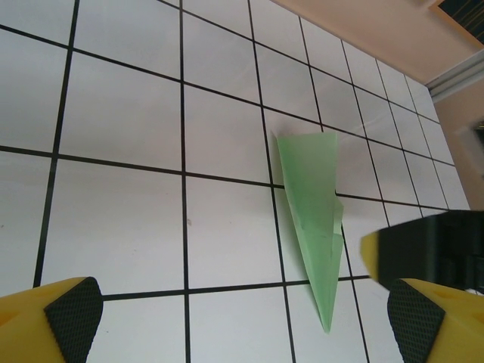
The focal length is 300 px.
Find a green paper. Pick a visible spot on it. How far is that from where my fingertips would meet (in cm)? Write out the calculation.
Where the fingertips would meet: at (245, 292), depth ≈ 9.4 cm
Green paper: at (308, 155), depth ≈ 34.3 cm
Forward = object depth - fingertip depth = 34.3 - 9.4 = 24.9 cm
Right of the fingertips ≈ 7.6 cm
Down from the fingertips ≈ -6.6 cm
Straight-line distance = sqrt(forward^2 + right^2 + down^2) = sqrt(24.9^2 + 7.6^2 + (-6.6)^2) = 26.9 cm
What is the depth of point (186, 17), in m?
0.336
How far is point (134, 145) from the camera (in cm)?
25.2
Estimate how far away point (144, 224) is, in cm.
23.4
